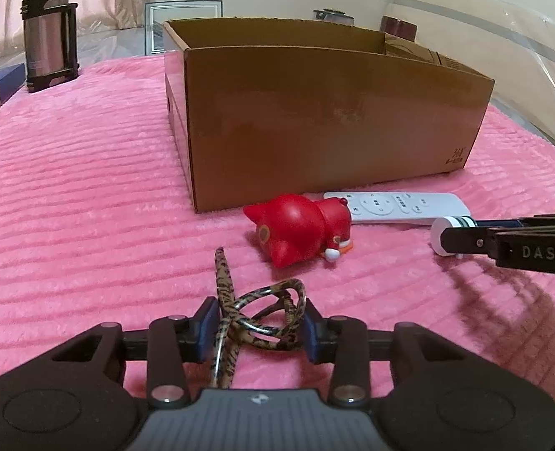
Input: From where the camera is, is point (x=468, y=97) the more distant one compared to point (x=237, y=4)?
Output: no
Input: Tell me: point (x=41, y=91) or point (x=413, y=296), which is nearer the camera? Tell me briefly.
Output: Point (x=413, y=296), it seems.
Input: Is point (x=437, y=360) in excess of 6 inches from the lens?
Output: no
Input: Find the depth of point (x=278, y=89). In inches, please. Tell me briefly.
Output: Estimated at 7.6 inches.
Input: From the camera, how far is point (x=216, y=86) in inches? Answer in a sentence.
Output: It's about 7.0 inches away.
